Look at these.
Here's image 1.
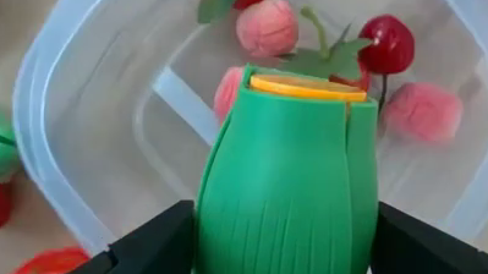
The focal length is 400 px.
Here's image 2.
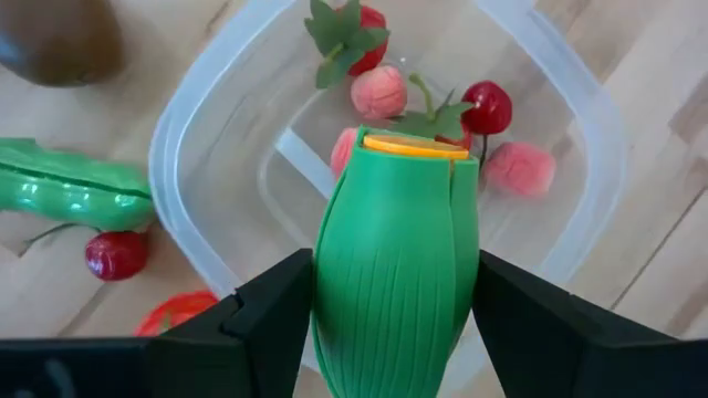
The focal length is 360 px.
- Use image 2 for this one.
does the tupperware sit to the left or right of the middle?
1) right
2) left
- 2)
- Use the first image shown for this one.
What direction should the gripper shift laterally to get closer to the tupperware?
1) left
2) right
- 1)
